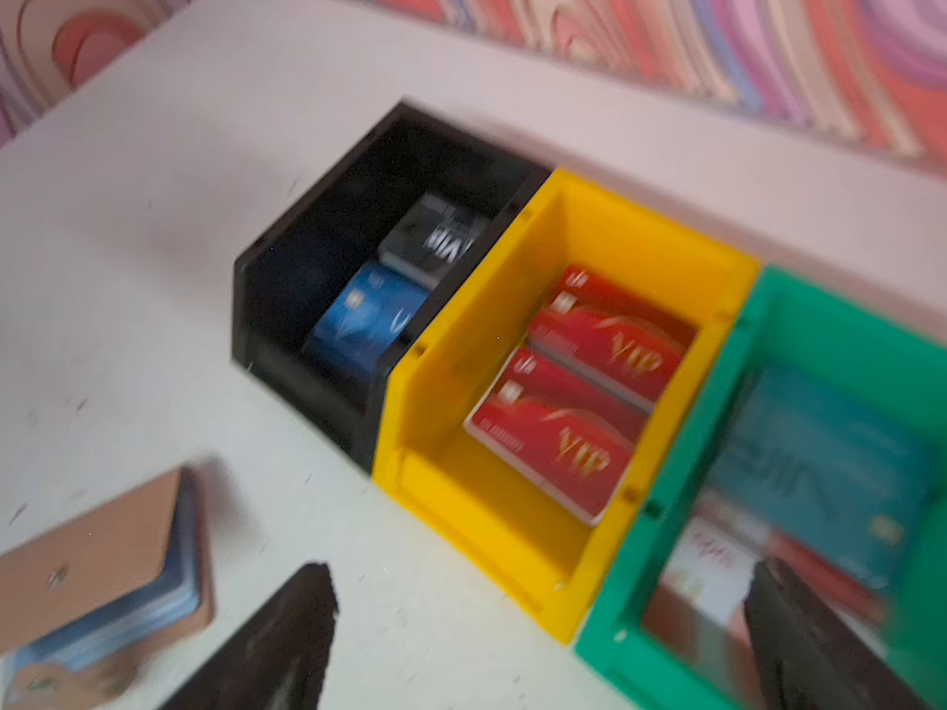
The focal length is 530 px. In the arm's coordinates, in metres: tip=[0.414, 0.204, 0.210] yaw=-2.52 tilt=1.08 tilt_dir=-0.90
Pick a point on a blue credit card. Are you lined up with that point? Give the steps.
Blue credit card: at (364, 321)
Going straight down, the gripper lands at: (573, 642)
Gap right in the picture ~ -0.126 m
Gap up in the picture ~ 0.163 m
Picture right, in the arm's axes = (cos(yaw), sin(yaw)) = (cos(-2.52), sin(-2.52)) = (-0.813, -0.582)
Picture up, in the arm's axes = (-sin(yaw), cos(yaw)) = (0.582, -0.813)
Move = gap right * picture right + gap up * picture up = -0.126 * (-0.813, -0.582) + 0.163 * (0.582, -0.813) = (0.197, -0.059) m
New position = tip + move = (0.414, 0.204) + (0.197, -0.059) = (0.611, 0.145) m
Distance to move = sqrt(0.197**2 + (-0.059)**2) = 0.206 m
Lined up (within 0.02 m)? 0.206 >= 0.02, so no
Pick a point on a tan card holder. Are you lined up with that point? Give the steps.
Tan card holder: at (93, 559)
Going straight down, the gripper lands at: (573, 642)
Gap right in the picture ~ -0.238 m
Gap up in the picture ~ 0.037 m
Picture right, in the arm's axes = (cos(yaw), sin(yaw)) = (cos(-2.52), sin(-2.52)) = (-0.813, -0.582)
Picture up, in the arm's axes = (-sin(yaw), cos(yaw)) = (0.582, -0.813)
Move = gap right * picture right + gap up * picture up = -0.238 * (-0.813, -0.582) + 0.037 * (0.582, -0.813) = (0.215, 0.108) m
New position = tip + move = (0.414, 0.204) + (0.215, 0.108) = (0.629, 0.312) m
Distance to move = sqrt(0.215**2 + 0.108**2) = 0.241 m
Lined up (within 0.02 m)? 0.241 >= 0.02, so no
